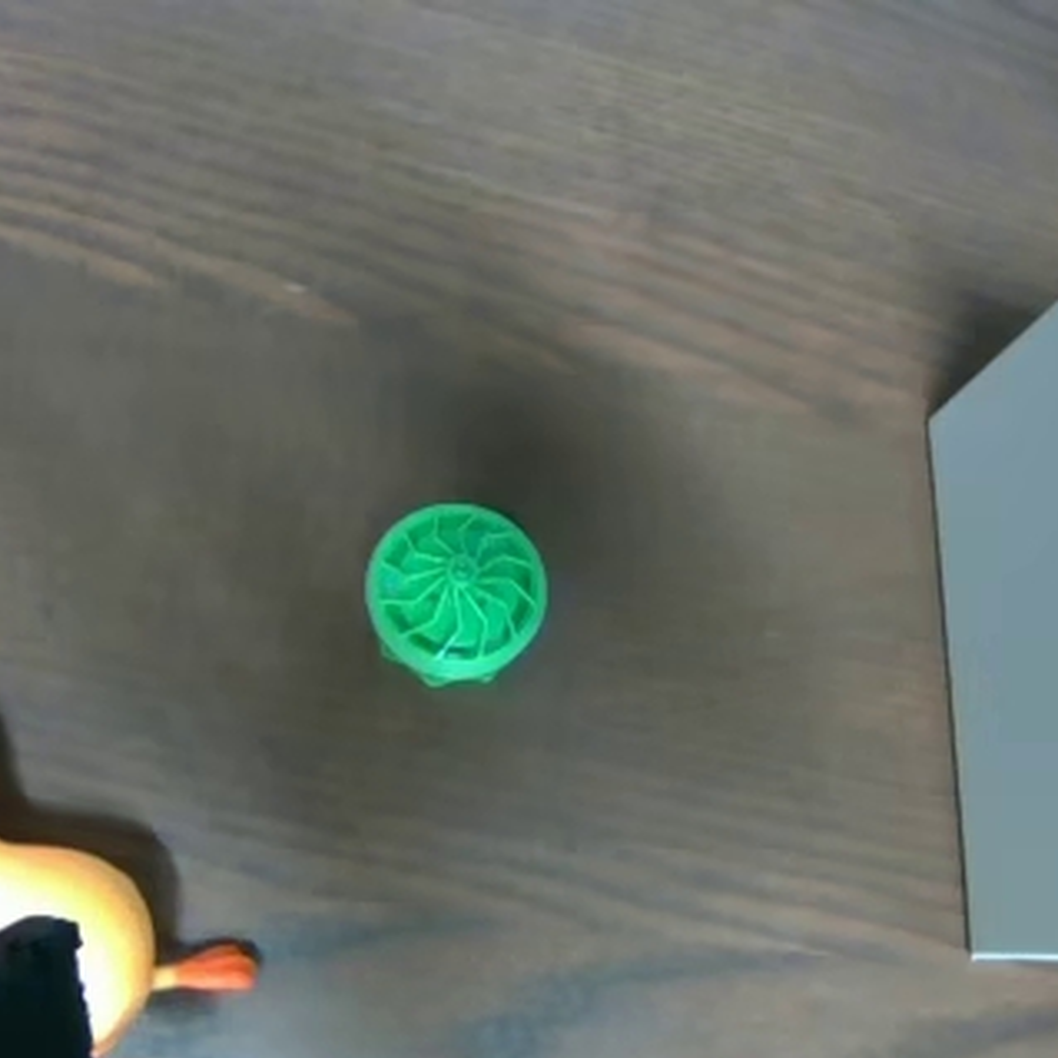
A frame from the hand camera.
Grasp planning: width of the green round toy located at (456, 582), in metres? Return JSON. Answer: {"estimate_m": 0.051}
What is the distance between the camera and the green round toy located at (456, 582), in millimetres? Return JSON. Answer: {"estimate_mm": 305}
